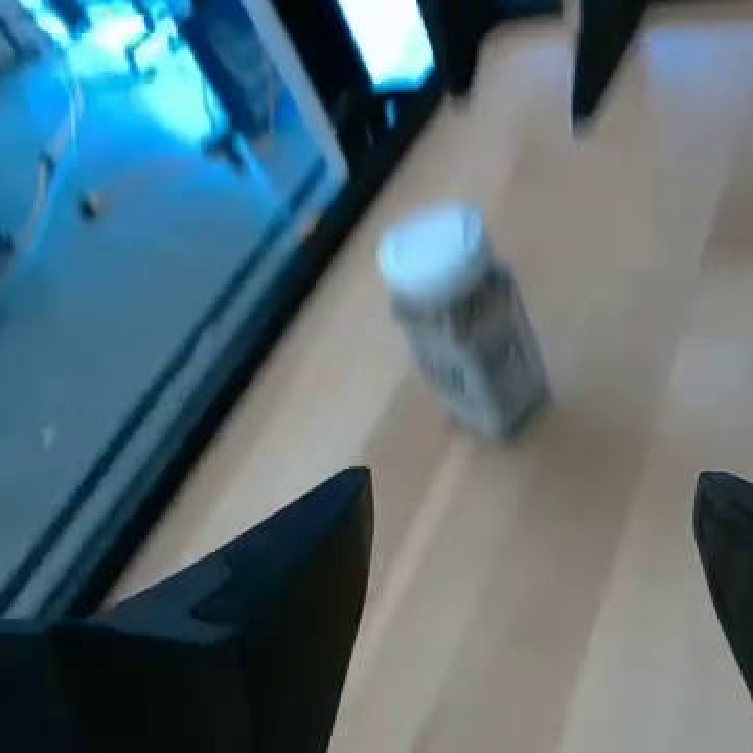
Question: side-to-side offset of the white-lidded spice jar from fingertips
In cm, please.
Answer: left: 0.9

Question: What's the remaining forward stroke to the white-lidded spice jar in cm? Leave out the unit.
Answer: 16.8

